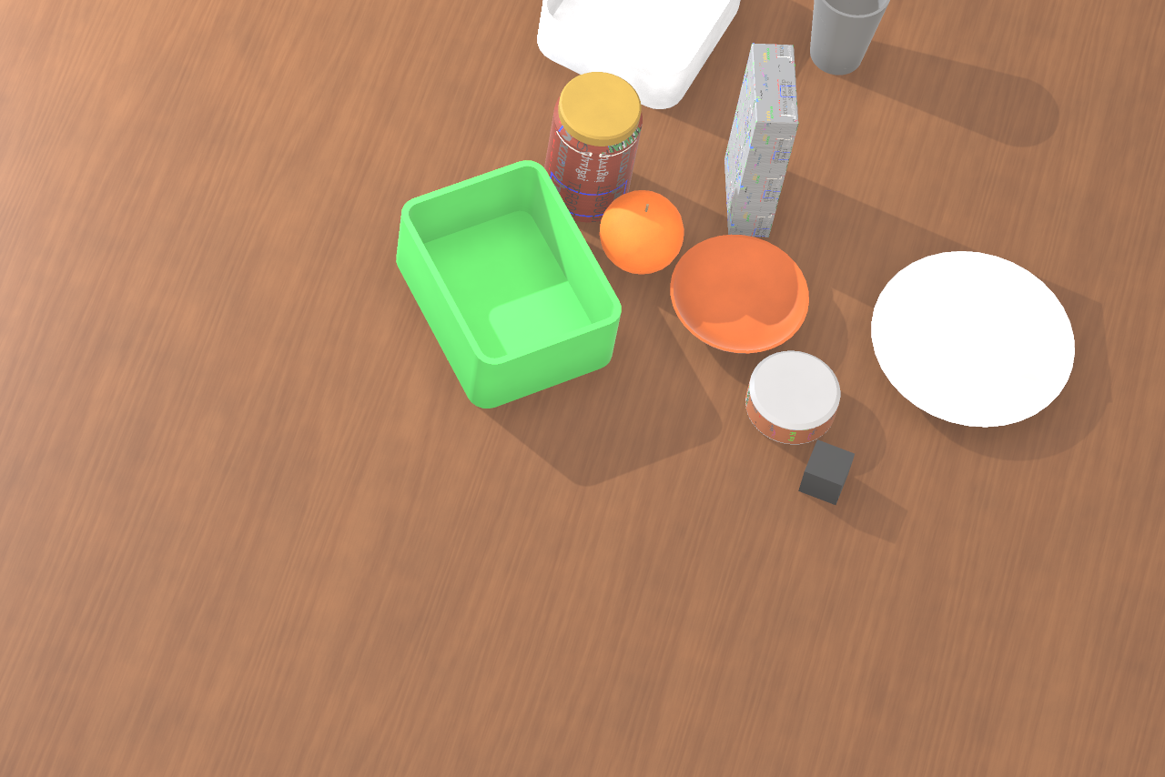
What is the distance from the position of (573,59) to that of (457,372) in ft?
1.214

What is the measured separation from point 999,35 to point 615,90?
466mm

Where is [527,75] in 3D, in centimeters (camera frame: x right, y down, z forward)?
(-5.3, -30.4, 391.1)

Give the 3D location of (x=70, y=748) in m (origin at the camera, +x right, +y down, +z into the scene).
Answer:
(-0.444, 0.312, 3.496)

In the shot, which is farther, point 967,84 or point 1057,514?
point 967,84

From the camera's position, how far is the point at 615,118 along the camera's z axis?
3.721 meters

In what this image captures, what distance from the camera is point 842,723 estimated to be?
3585 mm

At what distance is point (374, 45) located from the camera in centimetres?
391.0

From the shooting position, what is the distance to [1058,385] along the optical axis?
3765 millimetres

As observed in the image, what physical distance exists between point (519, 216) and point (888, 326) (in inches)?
14.34

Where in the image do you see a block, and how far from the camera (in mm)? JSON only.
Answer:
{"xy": [826, 472], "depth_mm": 3673}

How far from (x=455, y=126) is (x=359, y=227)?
15.1 centimetres

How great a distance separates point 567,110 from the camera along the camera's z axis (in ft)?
12.206

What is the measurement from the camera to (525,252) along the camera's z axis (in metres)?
3.802

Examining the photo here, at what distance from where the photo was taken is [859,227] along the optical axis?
12.663ft

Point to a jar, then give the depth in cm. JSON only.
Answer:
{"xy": [593, 143], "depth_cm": 371.6}

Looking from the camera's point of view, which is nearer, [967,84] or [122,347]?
[122,347]

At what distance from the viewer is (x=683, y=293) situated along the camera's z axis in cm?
378.4
